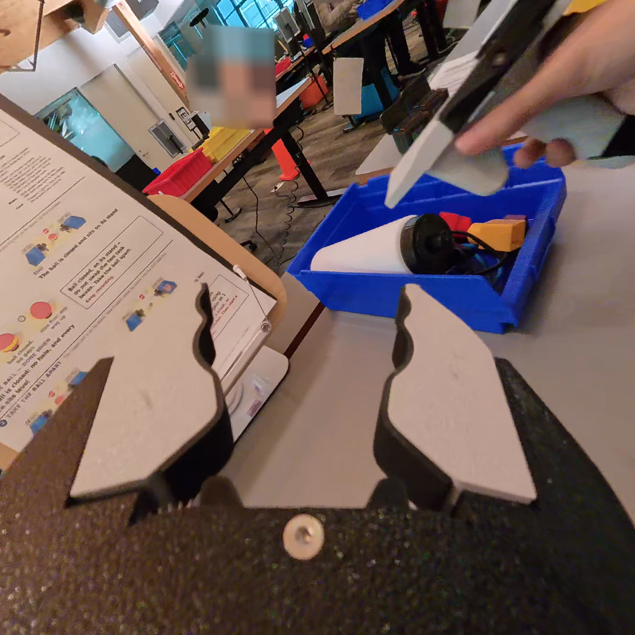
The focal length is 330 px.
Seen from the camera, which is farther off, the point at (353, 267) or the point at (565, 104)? the point at (353, 267)
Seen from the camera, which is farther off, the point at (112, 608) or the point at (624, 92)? the point at (624, 92)
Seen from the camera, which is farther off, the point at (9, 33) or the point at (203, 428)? the point at (9, 33)
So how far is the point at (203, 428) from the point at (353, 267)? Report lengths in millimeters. ~381 mm
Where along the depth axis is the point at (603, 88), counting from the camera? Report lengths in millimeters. ~177 mm
